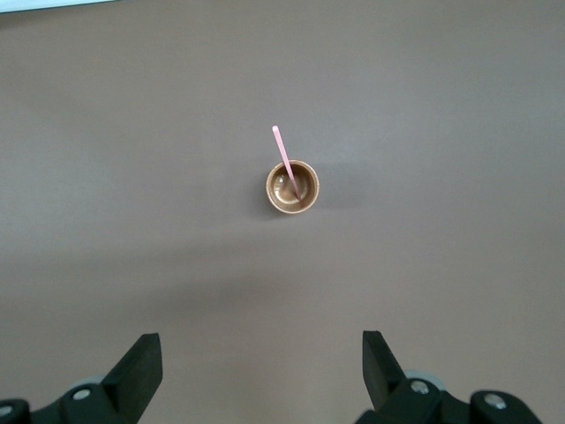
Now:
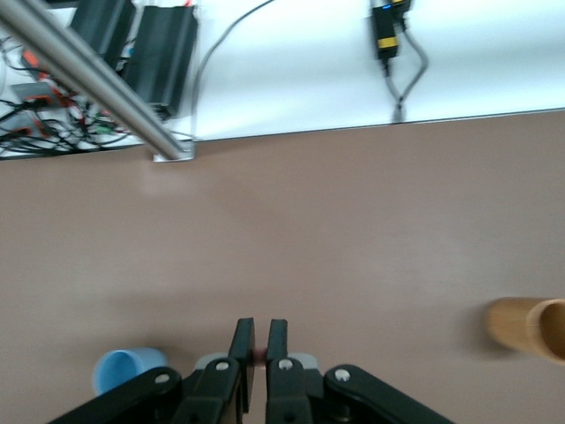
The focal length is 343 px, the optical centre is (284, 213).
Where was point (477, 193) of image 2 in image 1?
[264, 66]
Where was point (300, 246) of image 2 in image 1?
[98, 131]
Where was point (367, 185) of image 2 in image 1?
[159, 63]
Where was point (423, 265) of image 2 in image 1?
[215, 141]
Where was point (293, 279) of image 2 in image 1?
[95, 164]
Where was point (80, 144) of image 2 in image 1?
out of view
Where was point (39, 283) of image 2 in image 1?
out of view
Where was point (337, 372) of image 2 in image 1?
on the gripper
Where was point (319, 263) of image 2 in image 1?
[118, 147]
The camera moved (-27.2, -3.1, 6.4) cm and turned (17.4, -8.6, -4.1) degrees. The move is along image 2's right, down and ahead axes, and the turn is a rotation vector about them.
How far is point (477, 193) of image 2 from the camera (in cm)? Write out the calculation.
Same point in image 1: (264, 66)
Lens distortion: small
Corrected for the turn = (264, 66) rotated by (-17.4, 8.6, 4.1) degrees = (322, 179)
Disparity in x = 322 - 477 = -155 px
Pixels from centre = 322 - 284 = 38 px
Depth = (focal length * move right - pixels from centre * move ahead) / disparity = (343 * (-27.2) - 38 * 6.4) / (-155) = (-9329.6 - 243.2) / (-155) = -9572.8 / (-155) = 61.8 cm
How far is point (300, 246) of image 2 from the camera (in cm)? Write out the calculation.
Same point in image 1: (98, 131)
Lens distortion: small
Corrected for the turn = (98, 131) rotated by (-17.4, 8.6, 4.1) degrees = (167, 228)
Disparity in x = 167 - 300 = -133 px
Pixels from centre = 167 - 284 = -117 px
Depth = (focal length * move right - pixels from centre * move ahead) / disparity = (343 * (-27.2) - (-117) * 6.4) / (-133) = (-9329.6 - (-748.8)) / (-133) = -8580.8 / (-133) = 64.5 cm
